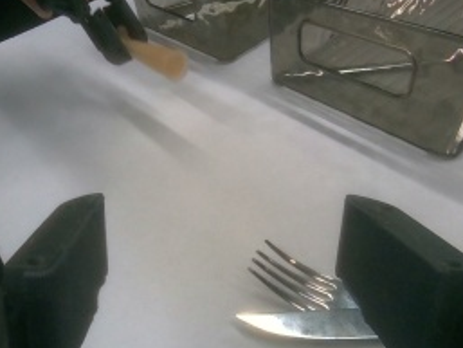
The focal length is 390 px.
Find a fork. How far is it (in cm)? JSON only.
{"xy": [312, 291], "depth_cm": 19.7}
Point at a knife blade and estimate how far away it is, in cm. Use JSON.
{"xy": [337, 323], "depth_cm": 18.0}
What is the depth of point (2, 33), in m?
1.102
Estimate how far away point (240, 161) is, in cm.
27.0
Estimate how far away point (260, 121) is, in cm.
29.4
